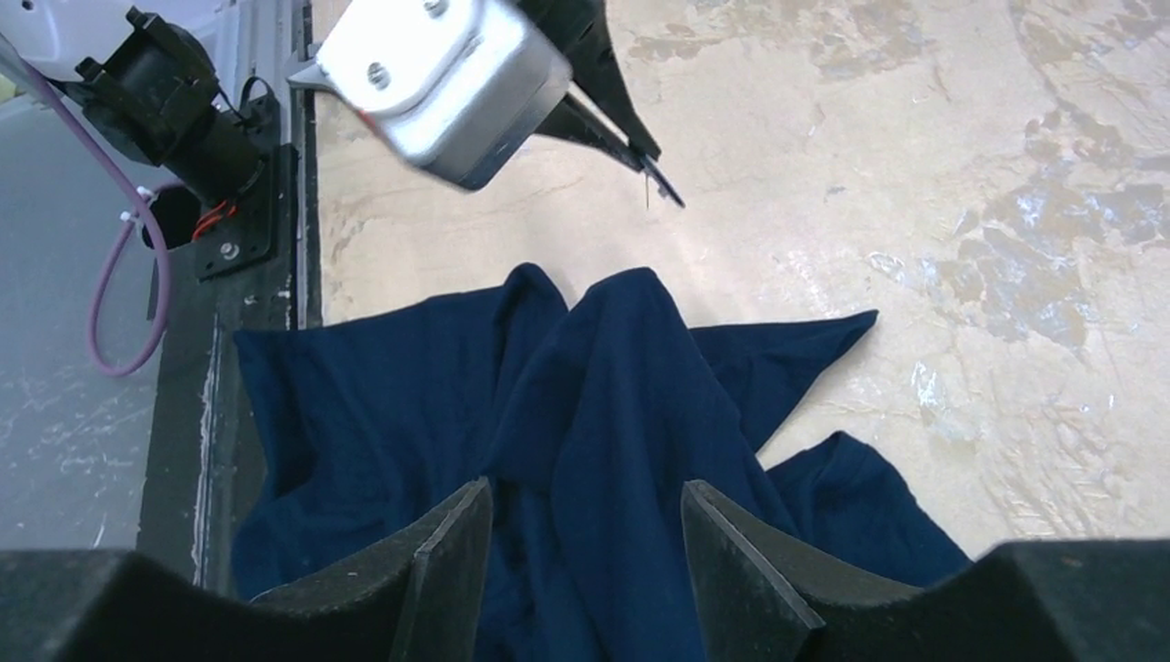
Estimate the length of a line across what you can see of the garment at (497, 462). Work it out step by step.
Physical span ~ 36.2 cm
Edges: (266, 462), (887, 462)
Span in pixels = 887 - 266 = 621 px
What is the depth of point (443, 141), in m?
0.131
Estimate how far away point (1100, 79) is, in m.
0.375
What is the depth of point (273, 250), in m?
0.480
